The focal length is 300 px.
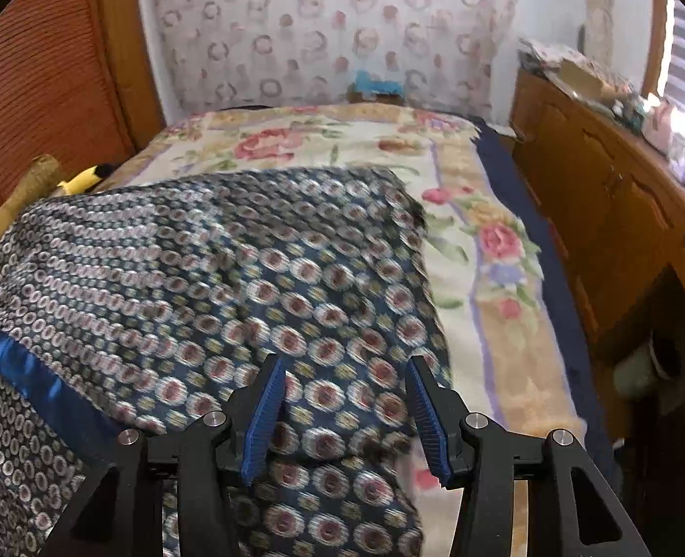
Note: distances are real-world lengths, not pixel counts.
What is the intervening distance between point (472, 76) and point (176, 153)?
67.34 inches

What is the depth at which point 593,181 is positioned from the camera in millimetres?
871

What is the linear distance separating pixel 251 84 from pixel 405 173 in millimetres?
1547

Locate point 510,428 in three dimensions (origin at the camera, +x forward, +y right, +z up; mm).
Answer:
(349, 242, -215)

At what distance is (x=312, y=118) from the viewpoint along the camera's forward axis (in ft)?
3.640

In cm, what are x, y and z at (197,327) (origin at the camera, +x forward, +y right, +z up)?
(16.0, -8.4, -2.8)

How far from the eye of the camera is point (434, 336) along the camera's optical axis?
160mm

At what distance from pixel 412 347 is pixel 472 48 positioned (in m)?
1.990

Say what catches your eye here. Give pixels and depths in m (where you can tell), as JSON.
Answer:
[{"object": "wooden slatted door", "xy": [43, 66]}, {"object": "floral blanket", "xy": [476, 233], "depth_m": 0.635}, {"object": "wooden cabinet", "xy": [623, 213]}]

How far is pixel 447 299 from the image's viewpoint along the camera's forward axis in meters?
0.517

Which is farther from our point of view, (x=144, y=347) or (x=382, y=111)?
(x=382, y=111)

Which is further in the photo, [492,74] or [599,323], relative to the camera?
[492,74]

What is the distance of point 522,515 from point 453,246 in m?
0.520

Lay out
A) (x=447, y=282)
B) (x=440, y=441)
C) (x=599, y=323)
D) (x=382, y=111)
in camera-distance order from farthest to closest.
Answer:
(x=382, y=111)
(x=599, y=323)
(x=447, y=282)
(x=440, y=441)

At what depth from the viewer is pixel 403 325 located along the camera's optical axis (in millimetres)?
162

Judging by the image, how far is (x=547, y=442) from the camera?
2.42 inches

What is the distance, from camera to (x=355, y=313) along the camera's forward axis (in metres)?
0.165

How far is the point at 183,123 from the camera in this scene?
3.786ft
